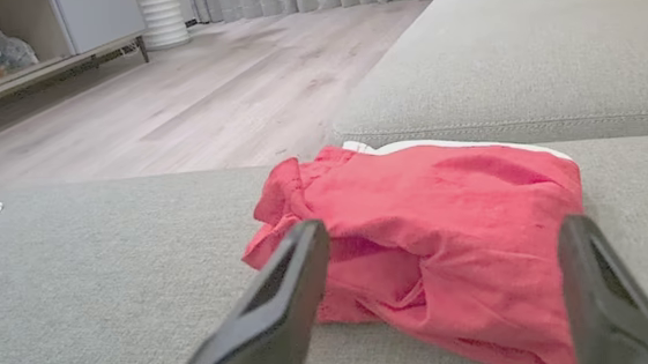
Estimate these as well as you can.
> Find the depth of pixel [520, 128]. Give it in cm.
Around 59.8 cm.
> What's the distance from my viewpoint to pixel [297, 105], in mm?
Around 1971 mm.
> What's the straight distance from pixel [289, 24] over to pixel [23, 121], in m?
Around 1.533 m.
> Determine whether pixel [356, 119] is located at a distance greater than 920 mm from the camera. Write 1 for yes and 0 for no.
0
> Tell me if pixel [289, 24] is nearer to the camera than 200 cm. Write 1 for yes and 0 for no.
0
